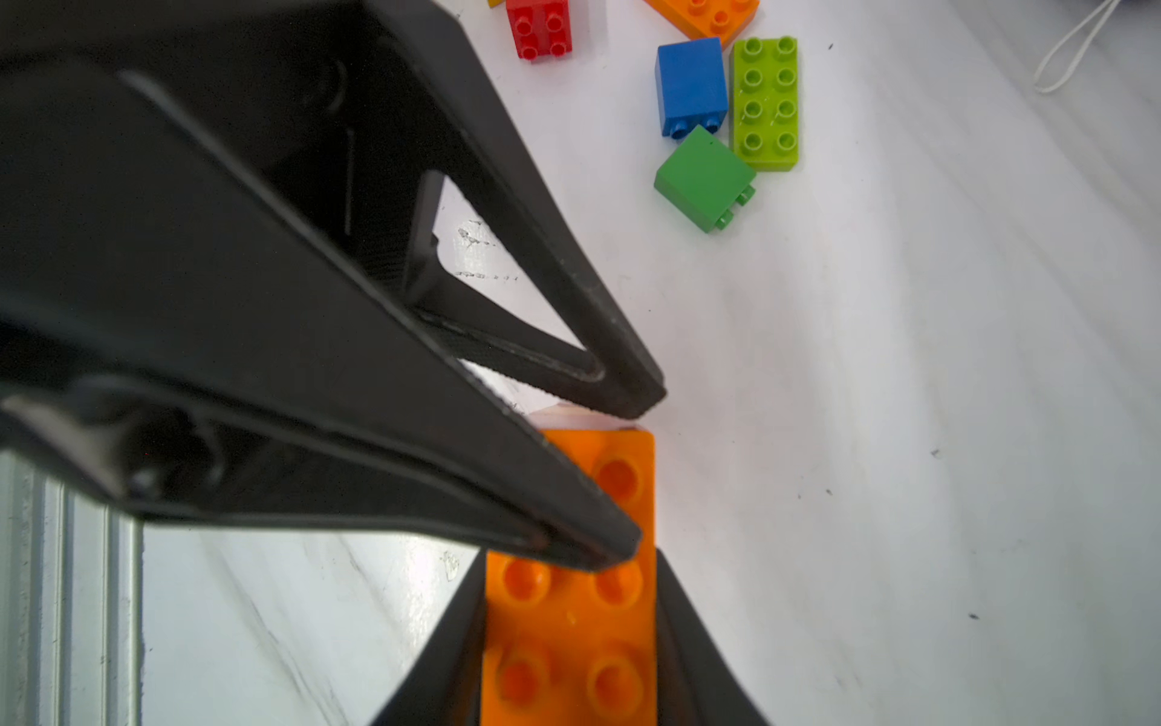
Input: If I drew a straight line from the orange lego brick at <570, 641> to the blue brick at <691, 71>, how long would it be? A rough figure will do. Answer in a sentence.
Output: My estimate is 23 centimeters.
Input: How broad is the blue brick at <691, 71>? A rough figure will do. Tell me briefly.
Output: The blue brick at <691, 71>: about 3 centimeters.
Input: Distance from camera: which is greater, the blue brick at <691, 71> or the orange lego brick at <570, 641>? Tell me briefly.
Output: The blue brick, I'd say.
